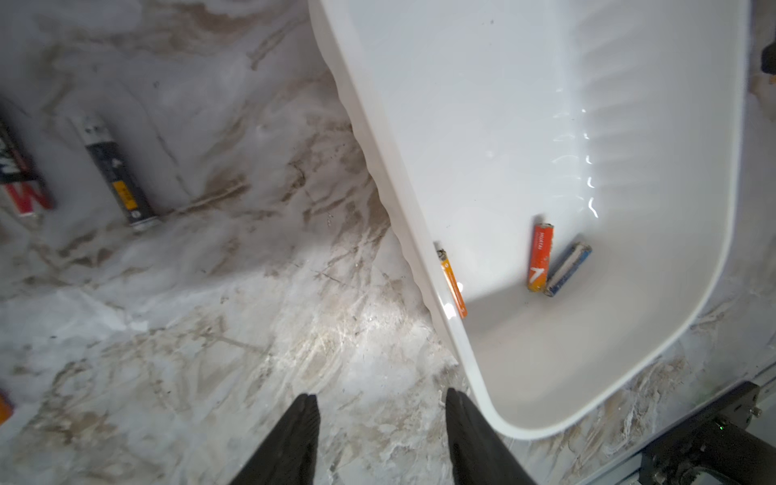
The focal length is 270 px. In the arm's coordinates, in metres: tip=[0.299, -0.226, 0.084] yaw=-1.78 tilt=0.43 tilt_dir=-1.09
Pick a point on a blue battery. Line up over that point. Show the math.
Blue battery: pixel (578, 253)
Going straight down, the gripper lands at: (344, 321)
Error right in the picture ≈ 0.158 m
Error up in the picture ≈ 0.031 m
Picture right, in the arm's axes = (cos(yaw), sin(yaw)) = (cos(-1.78), sin(-1.78)) = (-0.208, -0.978)
Picture up, in the arm's axes = (-sin(yaw), cos(yaw)) = (0.978, -0.208)
Move = error right × picture right + error up × picture up = 0.158 × (-0.208, -0.978) + 0.031 × (0.978, -0.208) = (-0.003, -0.161) m
New position = tip + move = (0.299, -0.226) + (-0.003, -0.161) = (0.296, -0.387) m
Length of the move = √((-0.003)² + (-0.161)²) = 0.161 m
Lined up to begin with (within 0.02 m)? 0.161 ≥ 0.02, so no
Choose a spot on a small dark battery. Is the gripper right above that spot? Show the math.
Small dark battery: pixel (101, 145)
Going straight down, the gripper lands at: (344, 321)
Error right in the picture ≈ -0.093 m
Error up in the picture ≈ 0.086 m
Picture right, in the arm's axes = (cos(yaw), sin(yaw)) = (cos(-1.78), sin(-1.78)) = (-0.208, -0.978)
Picture up, in the arm's axes = (-sin(yaw), cos(yaw)) = (0.978, -0.208)
Move = error right × picture right + error up × picture up = -0.093 × (-0.208, -0.978) + 0.086 × (0.978, -0.208) = (0.103, 0.073) m
New position = tip + move = (0.299, -0.226) + (0.103, 0.073) = (0.402, -0.153) m
Length of the move = √(0.103² + 0.073²) = 0.126 m
Lined up (within 0.02 m)? 0.126 ≥ 0.02, so no
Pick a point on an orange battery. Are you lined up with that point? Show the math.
Orange battery: pixel (542, 229)
Going straight down, the gripper lands at: (344, 321)
Error right in the picture ≈ 0.127 m
Error up in the picture ≈ 0.046 m
Picture right, in the arm's axes = (cos(yaw), sin(yaw)) = (cos(-1.78), sin(-1.78)) = (-0.208, -0.978)
Picture up, in the arm's axes = (-sin(yaw), cos(yaw)) = (0.978, -0.208)
Move = error right × picture right + error up × picture up = 0.127 × (-0.208, -0.978) + 0.046 × (0.978, -0.208) = (0.019, -0.134) m
New position = tip + move = (0.299, -0.226) + (0.019, -0.134) = (0.318, -0.360) m
Length of the move = √(0.019² + (-0.134)²) = 0.135 m
Lined up (within 0.02 m)? 0.135 ≥ 0.02, so no
